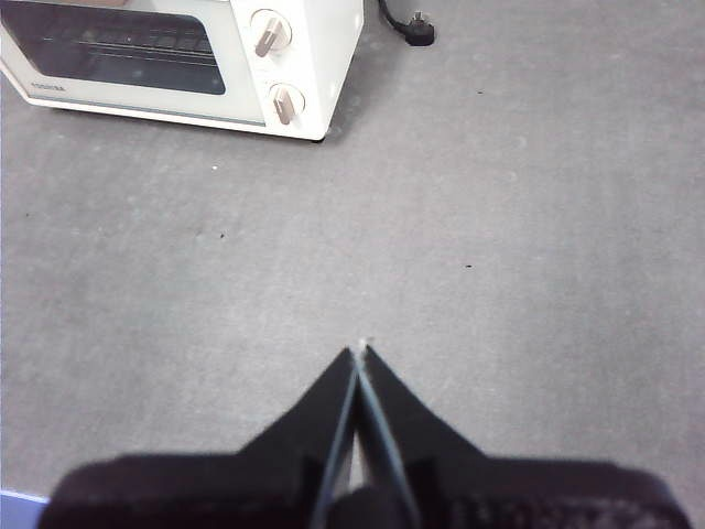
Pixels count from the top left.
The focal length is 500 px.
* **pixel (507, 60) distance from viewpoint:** 62.5 cm
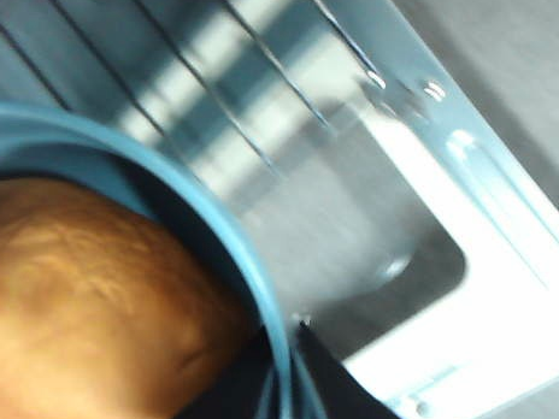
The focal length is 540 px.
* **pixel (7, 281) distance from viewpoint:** 11.5 cm
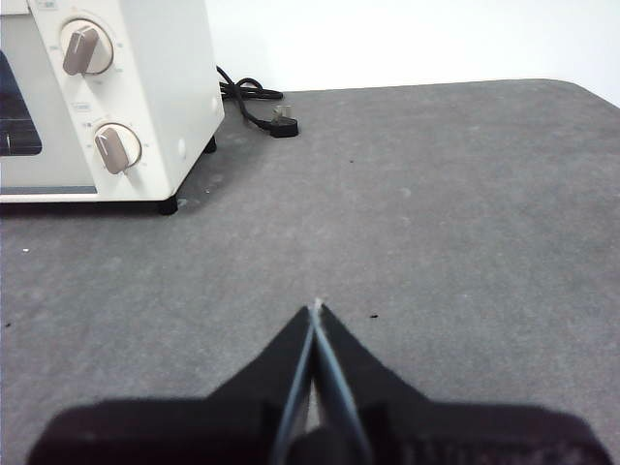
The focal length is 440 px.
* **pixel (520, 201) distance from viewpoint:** 40.1 cm
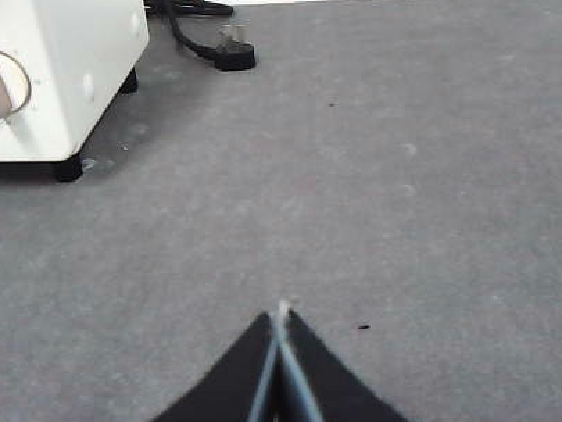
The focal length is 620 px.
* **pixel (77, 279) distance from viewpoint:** 32.6 cm
